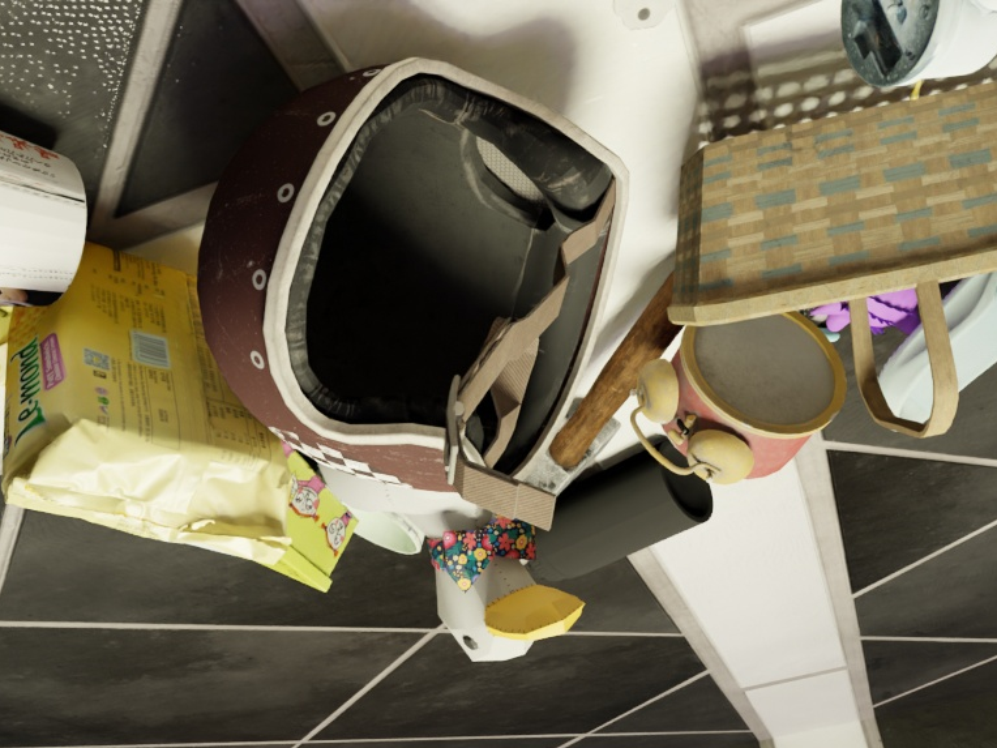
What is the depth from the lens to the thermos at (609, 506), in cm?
118.0
